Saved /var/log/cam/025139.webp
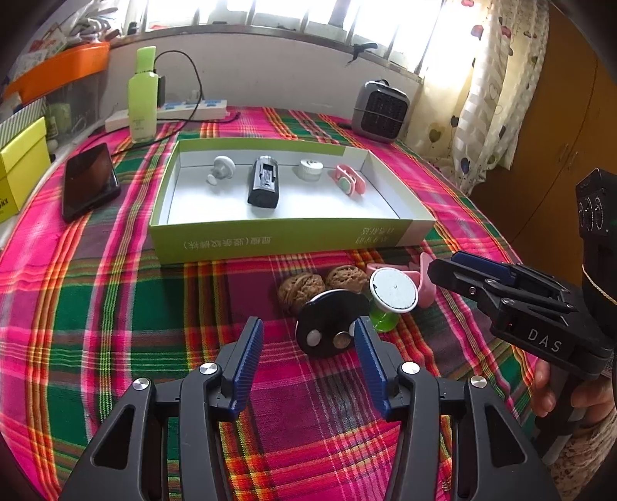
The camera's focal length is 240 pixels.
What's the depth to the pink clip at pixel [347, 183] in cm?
About 25.5 cm
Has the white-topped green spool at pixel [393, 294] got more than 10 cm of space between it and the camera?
Yep
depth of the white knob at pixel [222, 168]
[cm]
About 21.4 cm
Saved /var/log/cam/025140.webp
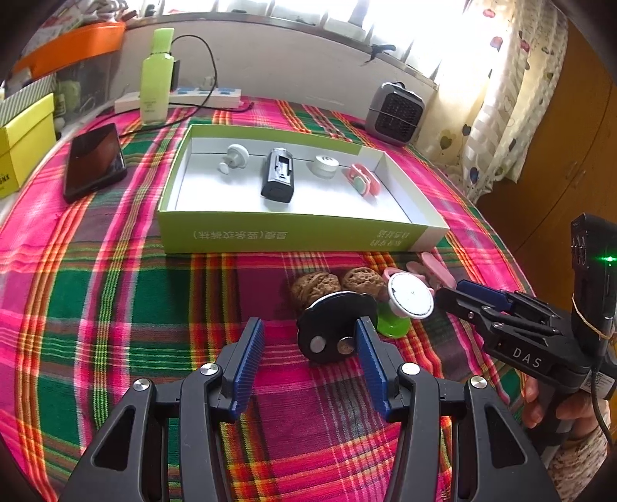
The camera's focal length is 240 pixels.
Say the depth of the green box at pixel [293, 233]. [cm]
About 15.4 cm
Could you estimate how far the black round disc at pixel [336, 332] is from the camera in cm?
About 11.7 cm
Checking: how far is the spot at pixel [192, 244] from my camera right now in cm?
About 13.8 cm
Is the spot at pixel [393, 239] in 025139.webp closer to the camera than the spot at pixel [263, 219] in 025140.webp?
Nope
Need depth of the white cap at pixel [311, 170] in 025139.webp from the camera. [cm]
About 24.8 cm
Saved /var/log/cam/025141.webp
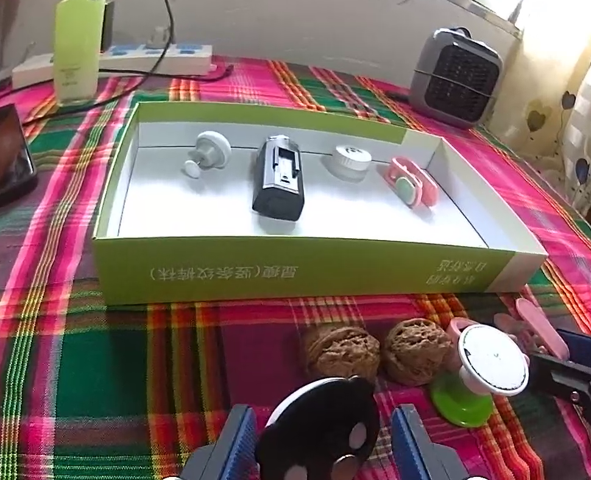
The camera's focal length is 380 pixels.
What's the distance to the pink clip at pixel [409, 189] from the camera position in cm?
About 25.7 cm
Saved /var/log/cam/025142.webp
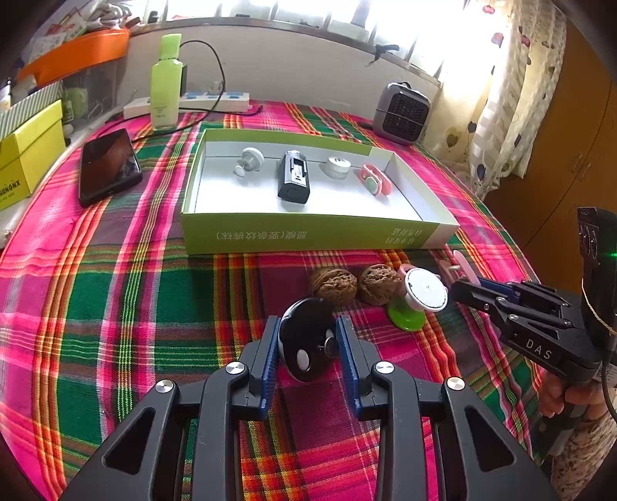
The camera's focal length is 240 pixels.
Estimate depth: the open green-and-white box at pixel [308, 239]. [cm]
About 16.5 cm
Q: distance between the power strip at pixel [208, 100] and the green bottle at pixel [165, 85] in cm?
About 11.9 cm
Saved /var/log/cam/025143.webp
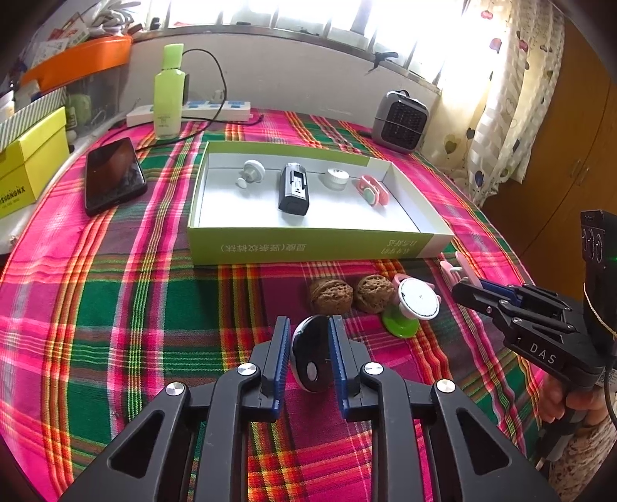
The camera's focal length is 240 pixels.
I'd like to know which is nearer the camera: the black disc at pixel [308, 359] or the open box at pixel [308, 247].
The black disc
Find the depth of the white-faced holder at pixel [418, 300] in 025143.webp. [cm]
About 14.7 cm
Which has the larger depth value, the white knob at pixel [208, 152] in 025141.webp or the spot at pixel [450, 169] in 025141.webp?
The spot at pixel [450, 169] in 025141.webp
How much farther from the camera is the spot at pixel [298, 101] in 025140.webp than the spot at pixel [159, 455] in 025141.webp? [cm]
44.1 cm
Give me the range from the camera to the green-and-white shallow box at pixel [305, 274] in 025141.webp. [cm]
About 15.8 cm
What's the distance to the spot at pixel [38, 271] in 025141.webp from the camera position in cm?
About 15.1 cm
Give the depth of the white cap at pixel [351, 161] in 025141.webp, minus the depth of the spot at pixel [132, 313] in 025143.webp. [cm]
13.2 cm
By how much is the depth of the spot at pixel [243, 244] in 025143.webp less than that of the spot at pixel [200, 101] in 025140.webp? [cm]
16.7 cm
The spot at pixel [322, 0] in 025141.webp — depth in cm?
About 55.8 cm
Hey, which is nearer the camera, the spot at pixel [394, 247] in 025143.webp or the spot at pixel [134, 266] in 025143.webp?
The spot at pixel [134, 266] in 025143.webp
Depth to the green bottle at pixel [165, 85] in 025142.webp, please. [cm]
About 21.8 cm
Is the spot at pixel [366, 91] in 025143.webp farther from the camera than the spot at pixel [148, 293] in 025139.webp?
Yep
